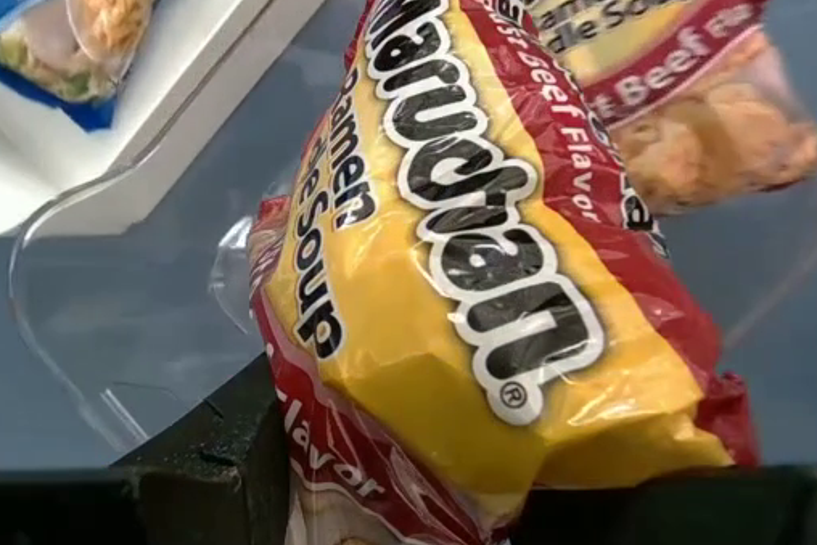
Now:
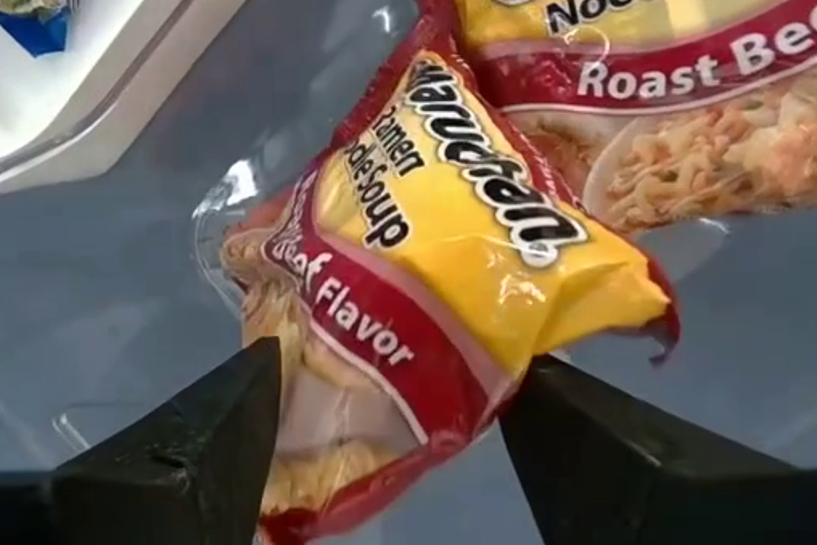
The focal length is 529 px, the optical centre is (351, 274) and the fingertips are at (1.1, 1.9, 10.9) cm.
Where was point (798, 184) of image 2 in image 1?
[685, 186]
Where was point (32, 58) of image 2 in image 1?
[85, 134]
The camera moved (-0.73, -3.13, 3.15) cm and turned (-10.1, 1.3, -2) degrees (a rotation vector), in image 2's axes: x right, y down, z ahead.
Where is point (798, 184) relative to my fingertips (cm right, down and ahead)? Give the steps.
In image 1: (685, 186)
Lens distortion: small
Corrected for the turn = (685, 186) rotated by (10.1, -1.3, 2) degrees = (687, 100)
Parallax in x = 687 − 798 = -111 px
Pixels from centre = 687 − 351 = 336 px
Depth = (focal length × move right − pixels from centre × move ahead) / parallax = (529 × (-0.73) − 336 × 3.15) / (-111) = (-386.17 − 1058.4) / (-111) = -1444.57 / (-111) = 13.0 cm
Right of the camera ≈ 11.2 cm
Down from the camera ≈ -2.3 cm
Offset = (right, down, depth) − fingertips = (11.2, -2.3, 13.0) − (1.1, 1.9, 10.9) = (10.1, -4.2, 2.1) cm
Between the fingers? no
